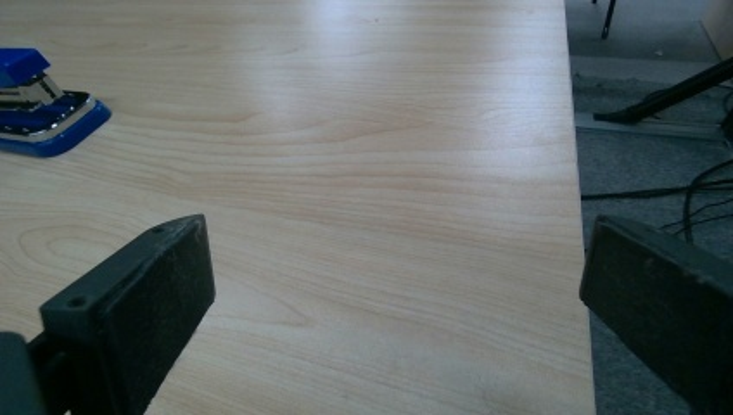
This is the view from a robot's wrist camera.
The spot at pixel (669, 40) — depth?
169.4 cm or so.
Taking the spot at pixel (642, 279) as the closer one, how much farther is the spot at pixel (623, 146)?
The spot at pixel (623, 146) sits 119.7 cm further back.
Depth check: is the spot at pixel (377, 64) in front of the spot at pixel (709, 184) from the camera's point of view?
yes
